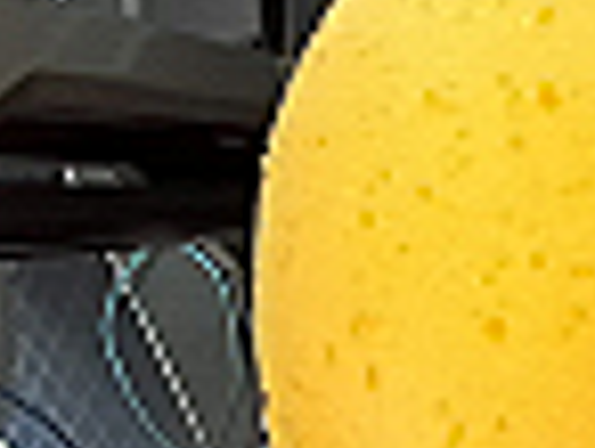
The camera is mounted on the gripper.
point (167, 4) range from camera = 0.645 metres
viewer distance to point (167, 403) = 0.604 metres
point (36, 281) camera range = 1.220 metres
